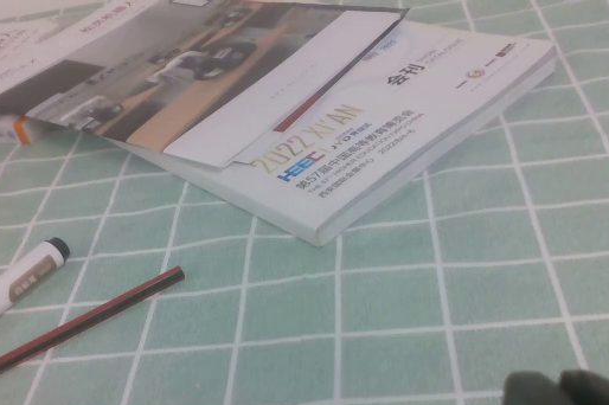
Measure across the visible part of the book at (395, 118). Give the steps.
True span ~ 23.4 cm
Edge pixels: (216, 194), (554, 51)
Apparent span = sqrt((554 - 216)**2 + (194 - 51)**2) = 367 px
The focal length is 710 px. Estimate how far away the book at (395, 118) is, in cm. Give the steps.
Depth = focal length * true span / apparent span = 710 * 23.4 / 367 = 45.3 cm
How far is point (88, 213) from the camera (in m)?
0.445
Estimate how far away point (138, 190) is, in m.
0.453
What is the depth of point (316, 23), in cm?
56.3
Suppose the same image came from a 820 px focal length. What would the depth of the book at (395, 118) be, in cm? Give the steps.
Depth = focal length * true span / apparent span = 820 * 23.4 / 367 = 52.3 cm
